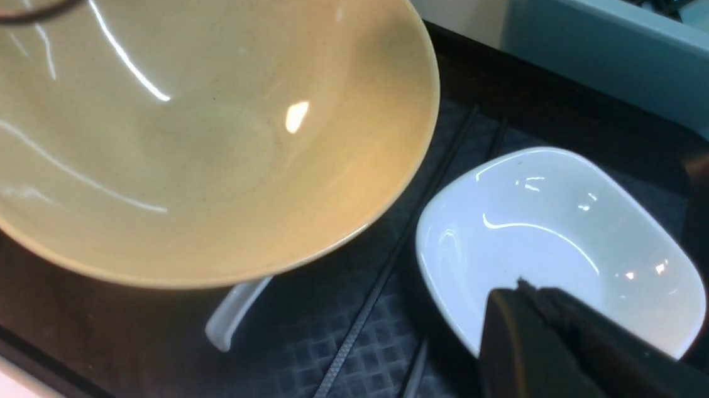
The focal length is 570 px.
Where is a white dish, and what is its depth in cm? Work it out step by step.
Location: (534, 220)
Opposite edges: (416, 250), (684, 253)
Apparent span = √((684 - 416)² + (253 - 250)²) = 268 px
Physical span ≈ 13.8 cm
Depth = focal length · physical span / apparent span = 570 · 13.8 / 268 = 29.4 cm
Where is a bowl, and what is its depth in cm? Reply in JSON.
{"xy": [188, 127], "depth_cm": 33.5}
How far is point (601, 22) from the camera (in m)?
0.313
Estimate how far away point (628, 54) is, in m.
0.327
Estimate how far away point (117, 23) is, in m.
0.313
